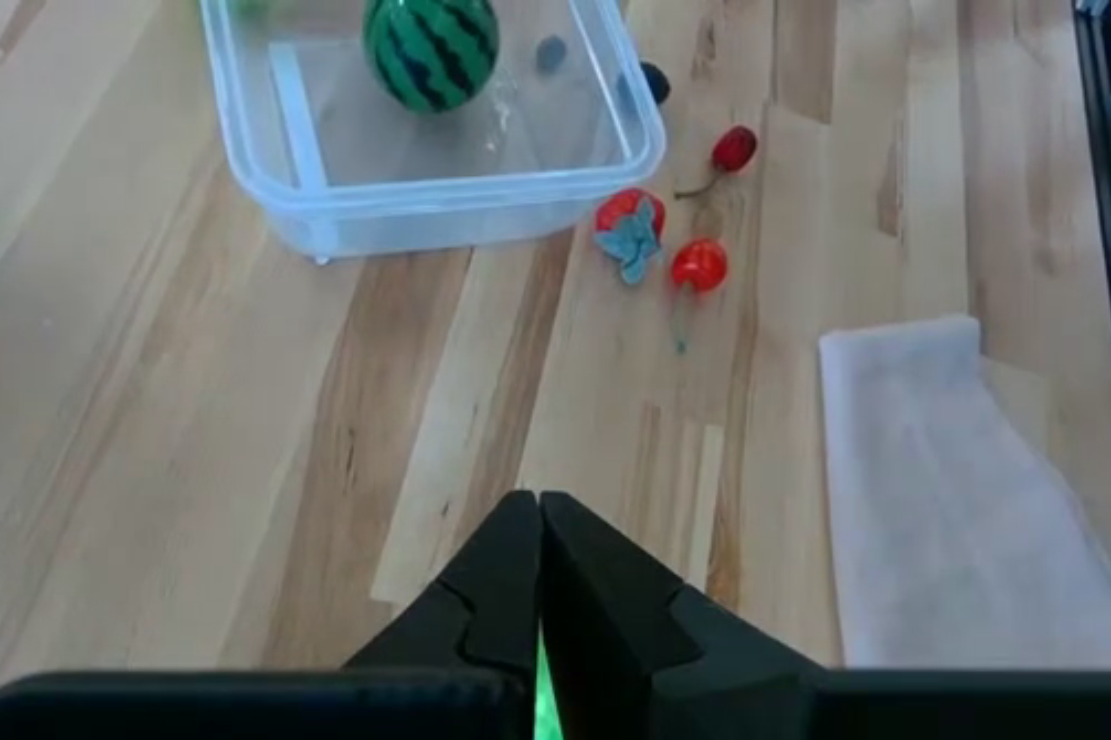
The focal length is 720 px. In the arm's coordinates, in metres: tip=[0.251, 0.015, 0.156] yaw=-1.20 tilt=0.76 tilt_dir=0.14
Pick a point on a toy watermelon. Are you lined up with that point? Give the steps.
Toy watermelon: pixel (427, 36)
Spot straight below the gripper: (419, 627)
Gap right in the image ~ -0.010 m
Gap up in the image ~ 0.234 m
Image right, in the arm's axes = (cos(yaw), sin(yaw)) = (cos(-1.20), sin(-1.20)) = (0.362, -0.932)
Image up, in the arm's axes = (-sin(yaw), cos(yaw)) = (0.932, 0.362)
Move = gap right * image right + gap up * image up = -0.010 * (0.362, -0.932) + 0.234 * (0.932, 0.362) = (0.214, 0.094) m
Goal = tip + move = (0.251, 0.015) + (0.214, 0.094) = (0.465, 0.109) m
Length of the move = sqrt(0.214**2 + 0.094**2) = 0.234 m
Lined up (within 0.02 m)? 0.234 >= 0.02, so no
